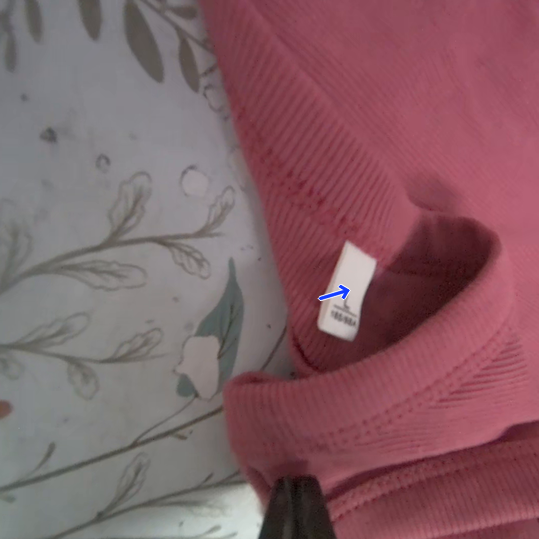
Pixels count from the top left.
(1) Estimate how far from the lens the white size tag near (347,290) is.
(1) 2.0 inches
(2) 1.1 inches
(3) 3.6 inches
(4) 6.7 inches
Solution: 3
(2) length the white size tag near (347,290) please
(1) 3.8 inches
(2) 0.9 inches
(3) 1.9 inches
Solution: 2
